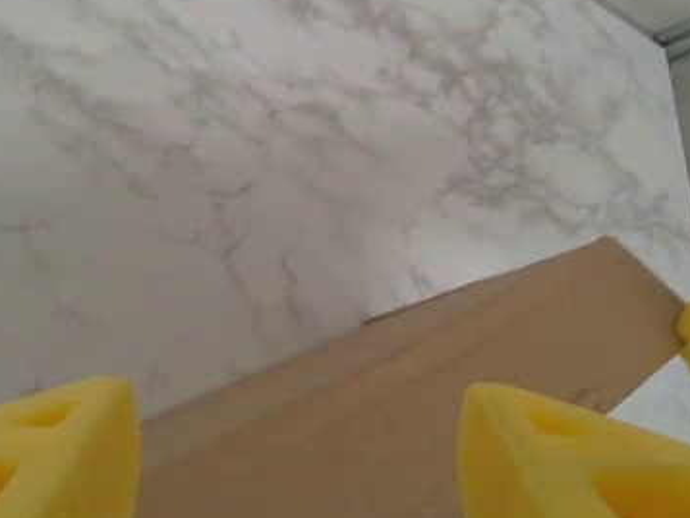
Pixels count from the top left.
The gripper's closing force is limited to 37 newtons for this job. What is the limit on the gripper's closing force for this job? The gripper's closing force is limited to 37 newtons.
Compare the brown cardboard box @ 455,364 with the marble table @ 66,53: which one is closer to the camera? The brown cardboard box.
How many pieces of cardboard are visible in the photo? One piece
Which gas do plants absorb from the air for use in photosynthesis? Plants absorb carbon dioxide from the air for use in photosynthesis.
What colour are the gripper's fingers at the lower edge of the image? The gripper's fingers are yellow.
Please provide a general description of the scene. A brown cardboard item lies on a white surface with grey, marble-like veining. Yellow gripper fingers extend into the view from the lower left and lower right, and a further bit of yellow is visible at the right edge.
